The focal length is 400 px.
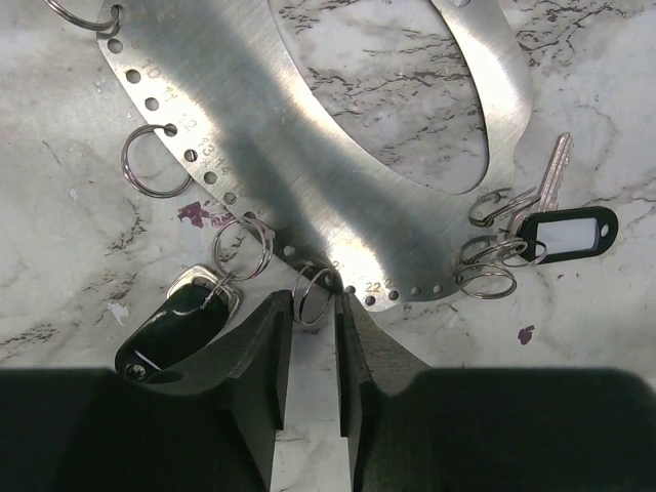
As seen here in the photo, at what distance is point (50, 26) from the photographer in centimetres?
12.1

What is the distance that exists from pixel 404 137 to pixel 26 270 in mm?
141

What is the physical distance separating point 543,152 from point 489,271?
0.052 meters

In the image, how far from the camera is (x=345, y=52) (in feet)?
0.451

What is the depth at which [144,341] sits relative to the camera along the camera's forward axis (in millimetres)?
144

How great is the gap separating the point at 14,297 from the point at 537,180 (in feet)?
0.661

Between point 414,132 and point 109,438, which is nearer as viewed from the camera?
point 109,438

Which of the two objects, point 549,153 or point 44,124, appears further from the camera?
point 549,153

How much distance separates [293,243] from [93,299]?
0.075 meters

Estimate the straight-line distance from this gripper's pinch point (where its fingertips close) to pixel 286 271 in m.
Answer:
0.016

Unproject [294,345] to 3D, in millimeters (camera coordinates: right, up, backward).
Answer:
(-15, -38, -163)

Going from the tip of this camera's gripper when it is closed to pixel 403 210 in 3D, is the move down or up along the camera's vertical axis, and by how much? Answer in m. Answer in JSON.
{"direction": "up", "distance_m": 0.034}

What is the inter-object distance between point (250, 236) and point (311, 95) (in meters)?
0.054

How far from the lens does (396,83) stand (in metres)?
0.143

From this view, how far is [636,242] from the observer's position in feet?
0.590

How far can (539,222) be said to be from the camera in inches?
6.54

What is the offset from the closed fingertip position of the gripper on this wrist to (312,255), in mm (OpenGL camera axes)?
(-1, 17, -4)

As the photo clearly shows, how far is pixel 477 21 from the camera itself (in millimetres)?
143

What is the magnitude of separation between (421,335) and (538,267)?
0.194 ft

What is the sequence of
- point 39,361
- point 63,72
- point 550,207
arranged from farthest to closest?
point 550,207, point 39,361, point 63,72

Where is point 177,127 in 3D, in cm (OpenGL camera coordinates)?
(-5.1, 4.1, -13.4)

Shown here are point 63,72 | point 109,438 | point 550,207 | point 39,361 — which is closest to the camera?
point 109,438

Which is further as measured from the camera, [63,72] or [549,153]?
[549,153]

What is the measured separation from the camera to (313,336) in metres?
0.163

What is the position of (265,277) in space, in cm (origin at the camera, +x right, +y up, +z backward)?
(-2.5, -1.0, -15.3)

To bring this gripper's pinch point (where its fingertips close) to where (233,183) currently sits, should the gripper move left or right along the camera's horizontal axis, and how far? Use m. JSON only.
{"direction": "left", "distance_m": 0.028}

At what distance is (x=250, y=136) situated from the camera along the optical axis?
0.455ft
